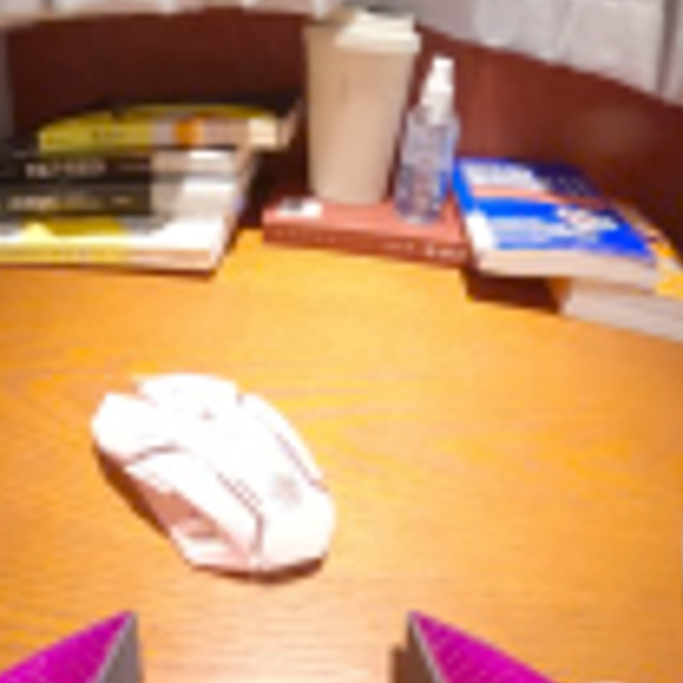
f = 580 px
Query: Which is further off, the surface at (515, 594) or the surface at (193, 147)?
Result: The surface at (193, 147)
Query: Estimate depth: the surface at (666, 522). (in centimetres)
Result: About 26.1 cm
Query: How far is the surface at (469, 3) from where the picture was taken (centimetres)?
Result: About 43.2 cm
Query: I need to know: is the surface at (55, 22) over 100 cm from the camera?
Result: No
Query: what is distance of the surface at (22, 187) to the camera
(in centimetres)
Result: About 40.1 cm
